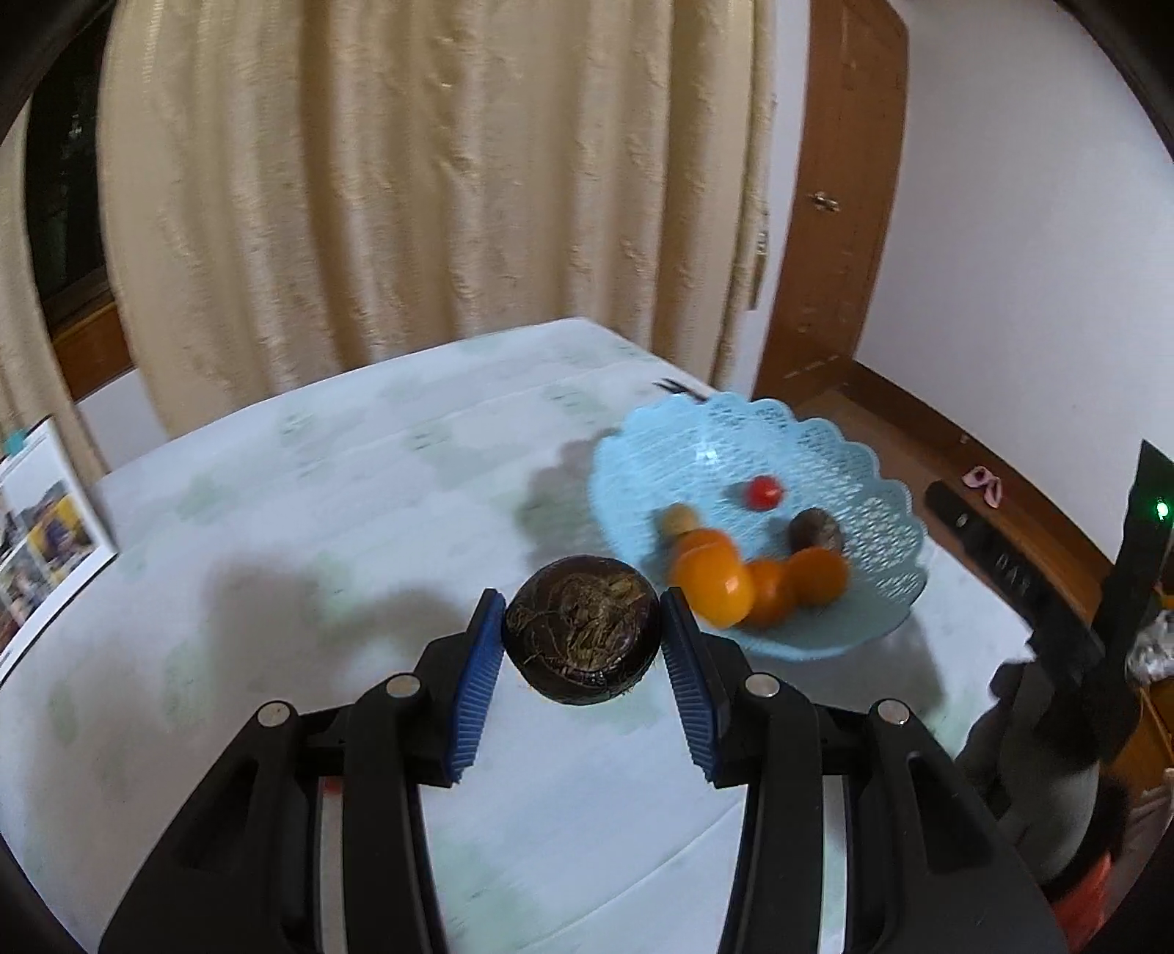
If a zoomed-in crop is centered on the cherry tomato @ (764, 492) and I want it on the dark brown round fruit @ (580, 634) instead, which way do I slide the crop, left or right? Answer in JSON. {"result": "left"}
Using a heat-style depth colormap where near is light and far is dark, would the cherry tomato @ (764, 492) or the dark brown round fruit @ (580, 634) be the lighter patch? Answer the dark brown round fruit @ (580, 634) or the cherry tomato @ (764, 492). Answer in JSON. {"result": "the dark brown round fruit"}
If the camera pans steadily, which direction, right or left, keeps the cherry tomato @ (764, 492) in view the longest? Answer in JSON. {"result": "right"}
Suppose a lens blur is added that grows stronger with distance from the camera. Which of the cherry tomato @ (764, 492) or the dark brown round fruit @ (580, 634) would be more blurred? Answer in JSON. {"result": "the cherry tomato"}
